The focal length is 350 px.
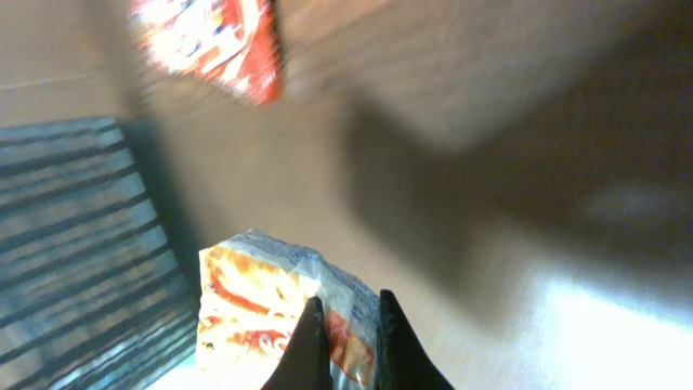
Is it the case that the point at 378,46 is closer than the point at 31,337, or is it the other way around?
the point at 378,46

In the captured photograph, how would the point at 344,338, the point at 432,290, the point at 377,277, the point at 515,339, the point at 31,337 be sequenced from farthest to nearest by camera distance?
1. the point at 31,337
2. the point at 377,277
3. the point at 432,290
4. the point at 515,339
5. the point at 344,338

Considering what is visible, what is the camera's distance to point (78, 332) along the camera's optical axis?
1.299 feet

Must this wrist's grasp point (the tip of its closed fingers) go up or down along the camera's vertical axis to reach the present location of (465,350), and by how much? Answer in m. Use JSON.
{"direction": "down", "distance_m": 0.021}

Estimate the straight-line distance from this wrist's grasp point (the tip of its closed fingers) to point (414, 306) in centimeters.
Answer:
5.4

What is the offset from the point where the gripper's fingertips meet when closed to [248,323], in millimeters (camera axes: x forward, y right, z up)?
(8, -28, -3)

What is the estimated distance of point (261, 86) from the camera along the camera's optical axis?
0.15 meters

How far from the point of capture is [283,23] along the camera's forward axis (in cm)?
14.1

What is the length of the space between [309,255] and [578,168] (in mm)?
71

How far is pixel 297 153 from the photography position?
17.0cm

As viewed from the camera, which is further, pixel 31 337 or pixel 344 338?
pixel 31 337

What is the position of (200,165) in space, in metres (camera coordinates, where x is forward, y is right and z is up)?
(0.319, -0.130, 0.026)

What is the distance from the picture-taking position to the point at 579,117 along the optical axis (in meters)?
0.07

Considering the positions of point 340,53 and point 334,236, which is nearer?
point 340,53

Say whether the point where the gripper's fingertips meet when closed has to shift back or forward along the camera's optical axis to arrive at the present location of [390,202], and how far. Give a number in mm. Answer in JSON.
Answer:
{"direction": "forward", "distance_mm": 33}

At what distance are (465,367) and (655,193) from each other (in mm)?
91

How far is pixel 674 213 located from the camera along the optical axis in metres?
0.06

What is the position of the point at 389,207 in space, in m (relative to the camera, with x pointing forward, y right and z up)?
(0.130, 0.017, -0.005)

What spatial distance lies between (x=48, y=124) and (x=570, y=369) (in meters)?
0.50

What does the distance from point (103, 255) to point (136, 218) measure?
0.176 ft

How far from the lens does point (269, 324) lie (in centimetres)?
9.8

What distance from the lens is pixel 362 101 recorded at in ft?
0.40

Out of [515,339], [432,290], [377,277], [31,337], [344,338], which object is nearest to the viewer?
[344,338]

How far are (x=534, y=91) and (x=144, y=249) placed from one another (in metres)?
0.47

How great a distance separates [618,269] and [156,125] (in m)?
0.45

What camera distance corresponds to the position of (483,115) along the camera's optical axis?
0.09 metres

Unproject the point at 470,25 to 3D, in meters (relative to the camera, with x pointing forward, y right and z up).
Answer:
(0.082, 0.030, 0.039)
